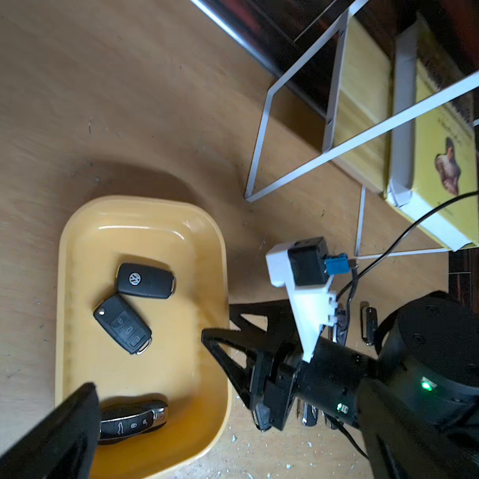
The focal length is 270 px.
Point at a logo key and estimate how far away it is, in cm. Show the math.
Location: (145, 280)
Edges: (117, 277), (175, 285)
Size in the image = √((175 - 117)² + (285 - 277)²) = 59 px
Physical size ≈ 6.7 cm
Depth = focal length · physical size / size in the image = 270 · 6.7 / 59 = 30.7 cm
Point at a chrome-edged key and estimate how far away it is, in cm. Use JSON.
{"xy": [131, 418], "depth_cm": 28.3}
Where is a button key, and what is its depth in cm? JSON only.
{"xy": [123, 323], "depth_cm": 29.4}
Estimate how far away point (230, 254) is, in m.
0.40
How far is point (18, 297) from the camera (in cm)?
26.5
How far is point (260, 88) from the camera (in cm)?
47.9
